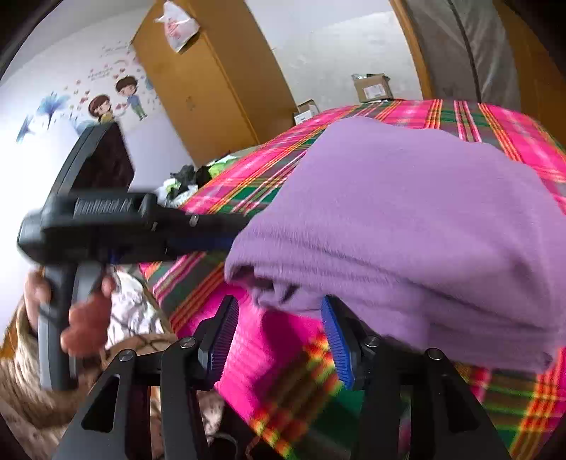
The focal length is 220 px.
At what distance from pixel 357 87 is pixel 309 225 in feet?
4.614

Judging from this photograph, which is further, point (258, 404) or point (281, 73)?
point (281, 73)

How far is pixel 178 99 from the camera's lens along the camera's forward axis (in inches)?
49.28

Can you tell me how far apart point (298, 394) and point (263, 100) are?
152.3 centimetres

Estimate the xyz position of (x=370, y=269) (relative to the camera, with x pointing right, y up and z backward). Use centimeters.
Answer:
(4.0, -1.2, -9.4)

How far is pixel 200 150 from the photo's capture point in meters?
1.594

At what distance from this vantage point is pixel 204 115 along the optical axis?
1268 millimetres

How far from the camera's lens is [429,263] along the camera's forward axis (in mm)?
77

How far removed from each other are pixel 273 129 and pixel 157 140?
100.2 centimetres

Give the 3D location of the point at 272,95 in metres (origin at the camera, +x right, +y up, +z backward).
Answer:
(-0.065, 1.027, -1.278)

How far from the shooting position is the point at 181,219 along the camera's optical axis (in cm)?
12.7

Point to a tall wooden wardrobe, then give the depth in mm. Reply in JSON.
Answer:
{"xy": [212, 81], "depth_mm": 1014}

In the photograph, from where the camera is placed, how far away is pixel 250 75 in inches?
42.92

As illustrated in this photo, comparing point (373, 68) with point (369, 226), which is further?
point (373, 68)

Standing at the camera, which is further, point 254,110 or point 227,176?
point 254,110

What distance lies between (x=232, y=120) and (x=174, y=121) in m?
0.695

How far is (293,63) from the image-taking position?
3.954 ft

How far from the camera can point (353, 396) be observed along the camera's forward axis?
9.0cm
